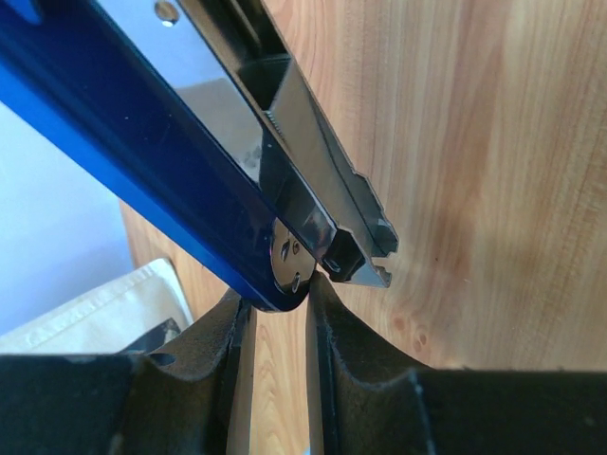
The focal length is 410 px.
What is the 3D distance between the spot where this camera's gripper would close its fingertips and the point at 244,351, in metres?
0.046

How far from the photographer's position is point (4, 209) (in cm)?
44.1

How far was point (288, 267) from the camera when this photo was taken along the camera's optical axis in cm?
10.6

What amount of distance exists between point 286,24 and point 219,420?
5.87 inches

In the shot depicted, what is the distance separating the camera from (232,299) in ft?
0.367

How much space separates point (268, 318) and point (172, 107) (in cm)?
20.9

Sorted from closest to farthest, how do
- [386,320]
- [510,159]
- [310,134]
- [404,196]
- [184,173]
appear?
[184,173] < [310,134] < [510,159] < [404,196] < [386,320]

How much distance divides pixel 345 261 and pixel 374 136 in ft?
0.164

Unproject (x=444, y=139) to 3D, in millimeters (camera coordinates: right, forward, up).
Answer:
(42, 125, 26)

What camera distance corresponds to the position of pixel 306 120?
89 mm

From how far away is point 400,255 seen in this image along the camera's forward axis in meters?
0.153

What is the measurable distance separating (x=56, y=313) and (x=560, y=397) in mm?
411

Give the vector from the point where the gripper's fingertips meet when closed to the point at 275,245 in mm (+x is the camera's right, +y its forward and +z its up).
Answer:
(1, -52, 15)

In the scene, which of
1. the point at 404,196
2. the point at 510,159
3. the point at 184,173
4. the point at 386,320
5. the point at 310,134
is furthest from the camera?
the point at 386,320

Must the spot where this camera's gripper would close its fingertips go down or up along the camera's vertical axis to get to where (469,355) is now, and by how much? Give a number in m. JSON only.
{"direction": "down", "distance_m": 0.025}

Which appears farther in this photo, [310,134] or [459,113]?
[459,113]

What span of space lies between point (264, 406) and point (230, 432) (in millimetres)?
250

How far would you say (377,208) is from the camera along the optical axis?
0.127 m

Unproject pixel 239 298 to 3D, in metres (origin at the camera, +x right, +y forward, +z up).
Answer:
(-0.018, 0.112, -0.019)

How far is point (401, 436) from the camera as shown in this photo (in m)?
0.046

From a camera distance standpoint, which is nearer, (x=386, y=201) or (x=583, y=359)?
(x=583, y=359)

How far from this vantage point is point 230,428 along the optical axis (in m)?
0.082

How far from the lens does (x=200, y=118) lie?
68 mm

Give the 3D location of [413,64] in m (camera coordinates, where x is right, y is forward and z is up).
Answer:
(0.033, 0.126, 0.049)

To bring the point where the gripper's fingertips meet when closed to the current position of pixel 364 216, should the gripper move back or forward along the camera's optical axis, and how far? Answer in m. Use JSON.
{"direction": "back", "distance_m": 0.029}

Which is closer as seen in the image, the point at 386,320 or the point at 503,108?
the point at 503,108
